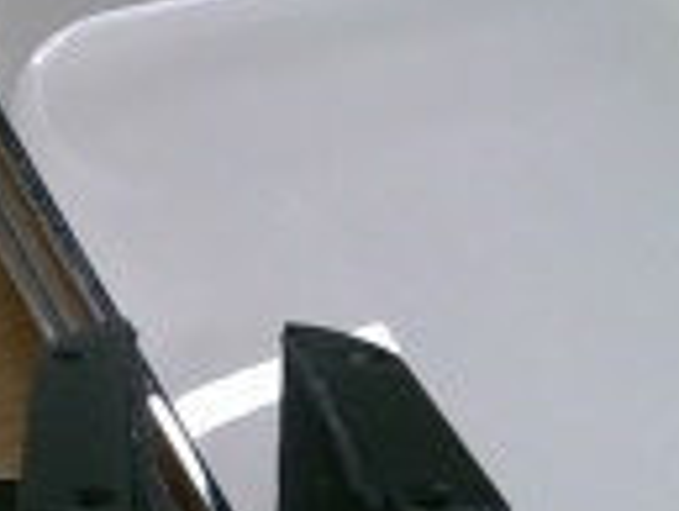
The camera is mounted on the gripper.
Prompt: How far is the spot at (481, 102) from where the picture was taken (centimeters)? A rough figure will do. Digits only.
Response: 18

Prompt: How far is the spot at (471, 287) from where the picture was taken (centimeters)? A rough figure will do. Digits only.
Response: 16

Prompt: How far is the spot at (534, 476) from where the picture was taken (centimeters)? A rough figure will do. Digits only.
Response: 15

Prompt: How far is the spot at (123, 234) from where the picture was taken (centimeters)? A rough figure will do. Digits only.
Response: 14

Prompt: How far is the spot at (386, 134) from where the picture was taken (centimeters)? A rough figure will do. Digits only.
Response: 17

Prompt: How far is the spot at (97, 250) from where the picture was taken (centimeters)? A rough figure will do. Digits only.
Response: 14

